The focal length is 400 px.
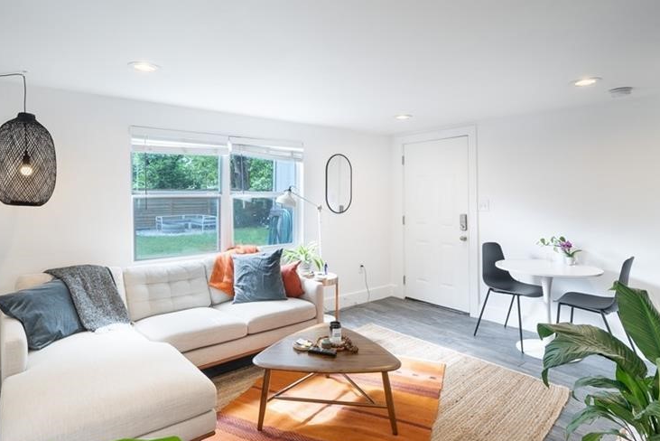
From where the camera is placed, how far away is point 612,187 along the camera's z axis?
12.0 ft

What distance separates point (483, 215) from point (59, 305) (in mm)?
4013

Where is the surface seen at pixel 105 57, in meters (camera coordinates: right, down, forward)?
(-1.34, -0.97, 2.36)

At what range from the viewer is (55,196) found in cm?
302

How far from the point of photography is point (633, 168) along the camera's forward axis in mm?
3529

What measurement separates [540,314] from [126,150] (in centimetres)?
415

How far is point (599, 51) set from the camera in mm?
2362

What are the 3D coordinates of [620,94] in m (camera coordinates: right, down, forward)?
(2.36, -1.02, 3.31)

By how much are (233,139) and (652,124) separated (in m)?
3.71

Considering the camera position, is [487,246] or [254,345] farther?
[487,246]

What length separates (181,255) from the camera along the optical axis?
3.74 meters

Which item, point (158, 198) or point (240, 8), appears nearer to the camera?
point (240, 8)

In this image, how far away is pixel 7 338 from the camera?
6.84 ft

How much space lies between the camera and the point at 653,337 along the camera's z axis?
1.24 m

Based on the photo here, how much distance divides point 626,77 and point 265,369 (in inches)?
123

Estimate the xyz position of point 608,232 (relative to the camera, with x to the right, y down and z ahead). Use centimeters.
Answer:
(252, 11, 368)

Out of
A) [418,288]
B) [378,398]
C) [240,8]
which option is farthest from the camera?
[418,288]

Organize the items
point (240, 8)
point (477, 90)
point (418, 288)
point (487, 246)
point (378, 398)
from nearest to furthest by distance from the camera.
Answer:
1. point (240, 8)
2. point (378, 398)
3. point (477, 90)
4. point (487, 246)
5. point (418, 288)

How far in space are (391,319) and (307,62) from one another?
9.83ft

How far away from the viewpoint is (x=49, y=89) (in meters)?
2.98

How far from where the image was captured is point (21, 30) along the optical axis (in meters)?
1.97

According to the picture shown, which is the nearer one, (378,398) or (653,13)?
(653,13)

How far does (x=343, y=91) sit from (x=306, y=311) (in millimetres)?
1854
